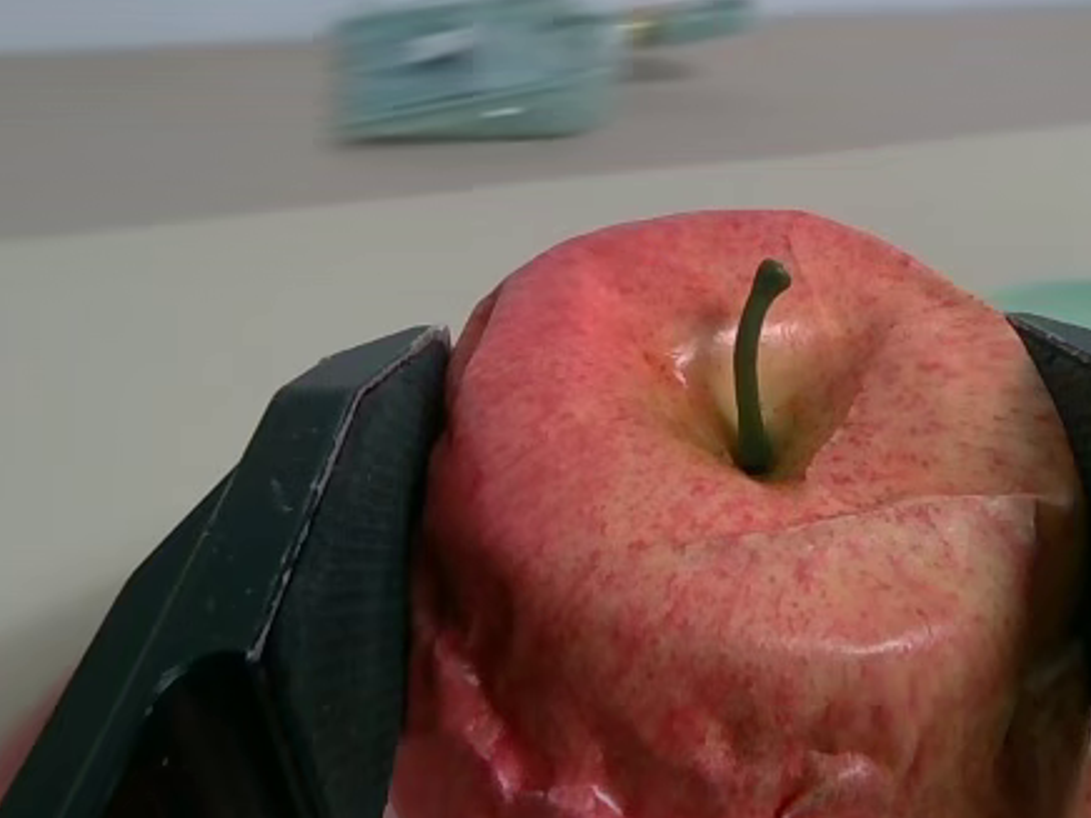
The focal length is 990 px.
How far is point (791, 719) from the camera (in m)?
0.064
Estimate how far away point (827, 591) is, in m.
0.068
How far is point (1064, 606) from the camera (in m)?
0.077
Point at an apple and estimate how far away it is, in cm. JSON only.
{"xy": [746, 576], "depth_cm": 6.8}
